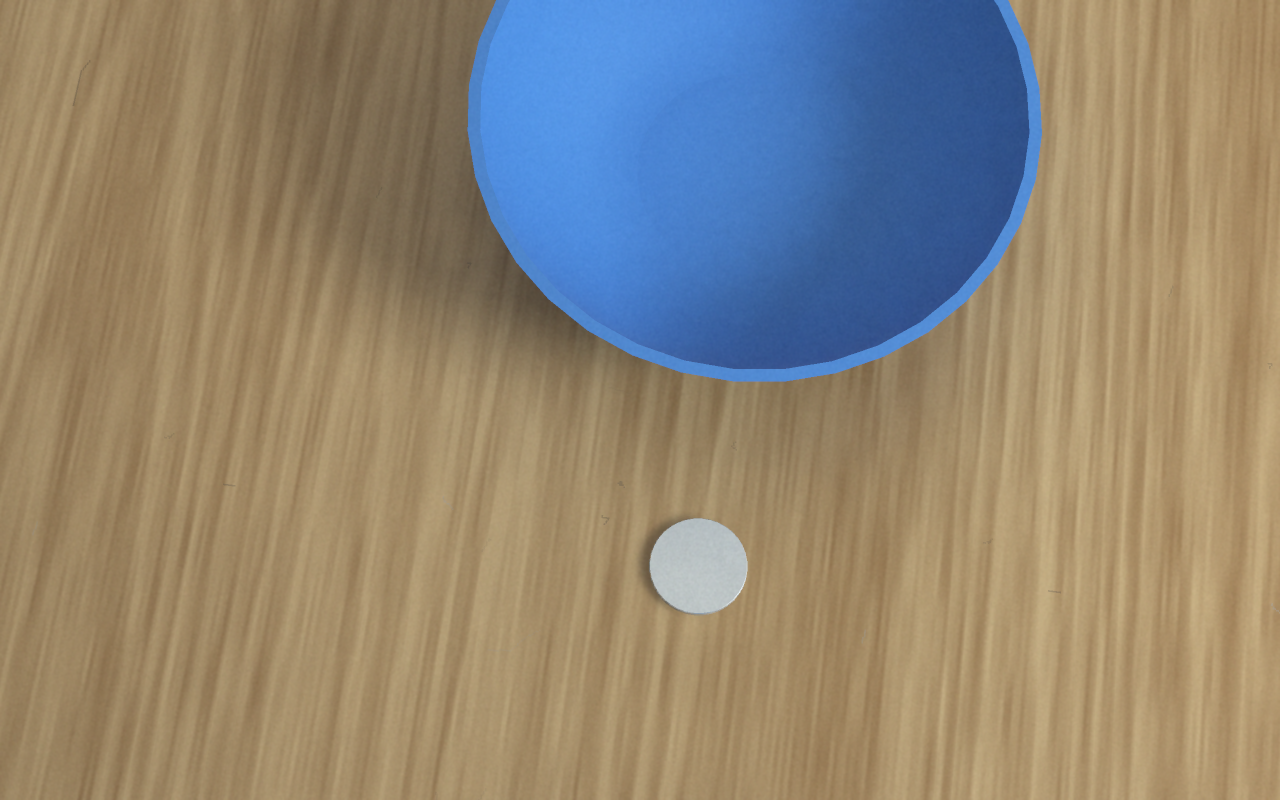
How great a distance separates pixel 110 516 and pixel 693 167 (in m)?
0.170

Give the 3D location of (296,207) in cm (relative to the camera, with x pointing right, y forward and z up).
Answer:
(-8.8, 56.6, 4.9)

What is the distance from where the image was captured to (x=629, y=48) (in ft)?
1.868

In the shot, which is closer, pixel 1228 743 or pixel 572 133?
pixel 1228 743

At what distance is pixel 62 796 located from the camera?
0.520 meters

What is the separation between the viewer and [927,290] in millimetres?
534

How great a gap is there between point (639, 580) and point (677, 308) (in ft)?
0.224

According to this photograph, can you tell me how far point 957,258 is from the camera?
0.534m

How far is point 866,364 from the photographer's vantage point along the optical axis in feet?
1.818

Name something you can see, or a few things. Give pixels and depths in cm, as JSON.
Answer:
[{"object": "coin", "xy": [698, 566], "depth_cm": 53.6}]

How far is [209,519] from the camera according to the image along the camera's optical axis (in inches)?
21.29

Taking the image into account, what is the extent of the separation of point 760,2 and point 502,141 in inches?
3.28

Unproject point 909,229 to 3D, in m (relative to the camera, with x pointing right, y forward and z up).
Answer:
(0.068, 0.555, 0.043)

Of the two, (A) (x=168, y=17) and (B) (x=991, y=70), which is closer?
(B) (x=991, y=70)

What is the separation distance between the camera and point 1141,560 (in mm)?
540

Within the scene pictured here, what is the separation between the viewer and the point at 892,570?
0.538 metres

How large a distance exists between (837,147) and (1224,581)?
0.145 m
